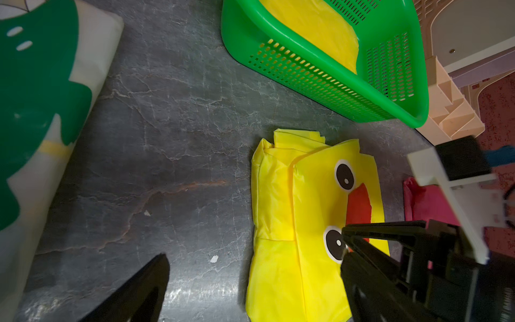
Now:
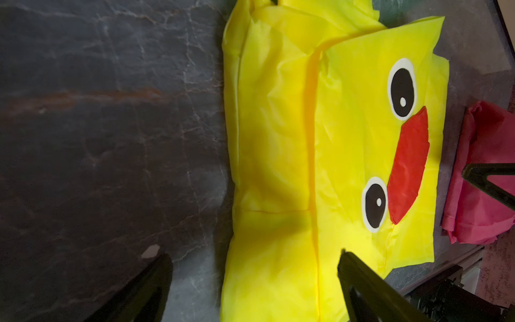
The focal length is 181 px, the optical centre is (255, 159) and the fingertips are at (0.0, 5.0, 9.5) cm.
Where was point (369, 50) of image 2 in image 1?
[319, 159]
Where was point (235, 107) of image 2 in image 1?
[256, 187]
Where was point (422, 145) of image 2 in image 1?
[365, 207]
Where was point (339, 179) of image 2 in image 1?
[308, 224]
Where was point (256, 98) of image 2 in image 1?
[266, 183]
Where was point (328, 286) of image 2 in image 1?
[309, 295]
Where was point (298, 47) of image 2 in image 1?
[283, 163]
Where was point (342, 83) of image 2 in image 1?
[304, 177]
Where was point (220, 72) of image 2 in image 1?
[249, 171]
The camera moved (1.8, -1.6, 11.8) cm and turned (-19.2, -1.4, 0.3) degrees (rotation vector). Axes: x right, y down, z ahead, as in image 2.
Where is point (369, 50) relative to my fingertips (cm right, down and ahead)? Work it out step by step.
Same point in image 1: (319, 159)
Lens distortion: small, but non-square pixels can throw off triangulation
Depth ≈ 12.4 cm
Right of the camera ≈ 7.8 cm
Down from the camera ≈ -7.0 cm
From the fingertips = (right, down, depth) - fingertips = (7.8, -7.0, 12.4) - (0.0, 5.0, 9.5) = (7.8, -12.0, 2.9) cm
Between the fingers? no
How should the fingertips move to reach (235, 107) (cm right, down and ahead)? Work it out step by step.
Same point in image 1: (256, 187)
Lens distortion: small, but non-square pixels can throw off triangulation
Depth ≈ 9.7 cm
Right of the camera ≈ -1.1 cm
Down from the camera ≈ -2.6 cm
From the fingertips = (right, down, depth) - fingertips = (-1.1, -2.6, 9.7) - (0.0, 5.0, 9.5) = (-1.1, -7.6, 0.2) cm
Between the fingers? no
